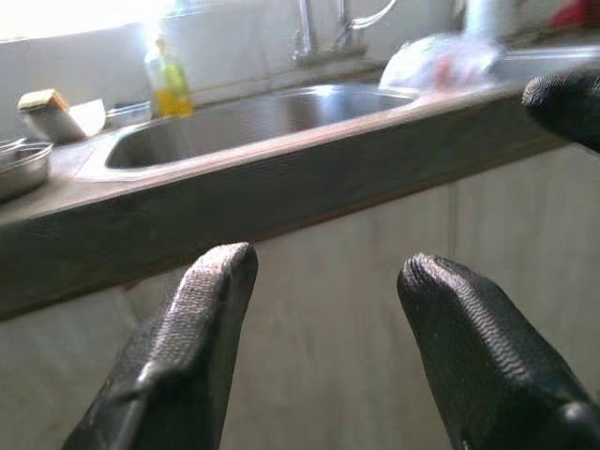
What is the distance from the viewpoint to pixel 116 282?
0.351 m

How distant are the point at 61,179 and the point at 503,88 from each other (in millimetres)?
501

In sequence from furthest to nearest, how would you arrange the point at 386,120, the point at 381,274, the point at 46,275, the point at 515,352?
the point at 381,274
the point at 386,120
the point at 46,275
the point at 515,352

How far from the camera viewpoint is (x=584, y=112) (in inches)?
5.00

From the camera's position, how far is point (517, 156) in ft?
1.483

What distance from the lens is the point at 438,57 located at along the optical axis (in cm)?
57.5

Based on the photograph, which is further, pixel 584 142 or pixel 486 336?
pixel 584 142

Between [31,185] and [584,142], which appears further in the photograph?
[31,185]

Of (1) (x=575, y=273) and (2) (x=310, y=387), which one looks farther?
(1) (x=575, y=273)

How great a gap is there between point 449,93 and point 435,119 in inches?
4.47

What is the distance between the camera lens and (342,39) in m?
0.784

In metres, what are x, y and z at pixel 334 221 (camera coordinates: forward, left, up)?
(0.409, -0.036, 0.003)

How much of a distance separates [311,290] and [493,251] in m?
0.265

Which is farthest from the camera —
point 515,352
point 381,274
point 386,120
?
point 381,274

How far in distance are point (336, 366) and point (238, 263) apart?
0.452m

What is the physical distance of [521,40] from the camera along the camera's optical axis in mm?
862

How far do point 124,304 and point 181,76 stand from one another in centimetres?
52.6

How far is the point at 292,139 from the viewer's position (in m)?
0.380

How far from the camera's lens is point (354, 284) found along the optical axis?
1.496ft

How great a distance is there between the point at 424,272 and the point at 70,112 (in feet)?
2.433

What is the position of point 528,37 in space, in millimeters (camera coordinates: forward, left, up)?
(866, -523, 432)

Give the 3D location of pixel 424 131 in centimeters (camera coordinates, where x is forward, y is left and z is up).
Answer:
(38.9, -12.7, 9.6)

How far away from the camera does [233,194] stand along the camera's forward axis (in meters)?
0.348
